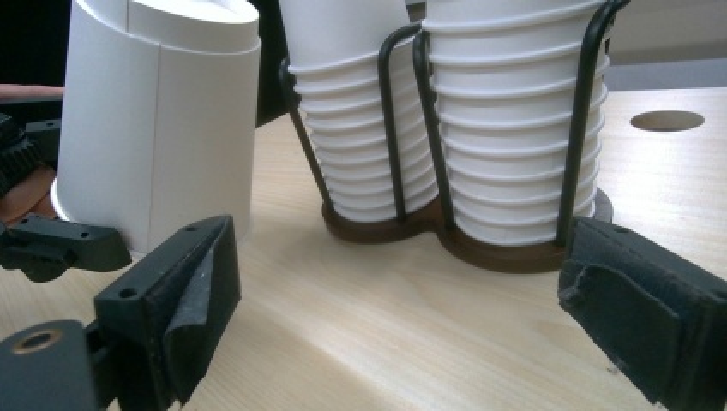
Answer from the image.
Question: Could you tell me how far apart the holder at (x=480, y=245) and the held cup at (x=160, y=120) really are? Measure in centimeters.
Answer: approximately 17.3 cm

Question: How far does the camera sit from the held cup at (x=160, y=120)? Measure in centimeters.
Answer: approximately 13.9 cm

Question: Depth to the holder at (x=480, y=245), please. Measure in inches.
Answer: approximately 8.5 in

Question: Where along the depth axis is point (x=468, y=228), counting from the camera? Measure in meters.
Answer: approximately 0.221 m

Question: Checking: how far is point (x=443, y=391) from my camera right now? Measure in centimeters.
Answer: approximately 16.3 cm

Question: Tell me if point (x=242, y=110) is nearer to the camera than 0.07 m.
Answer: no

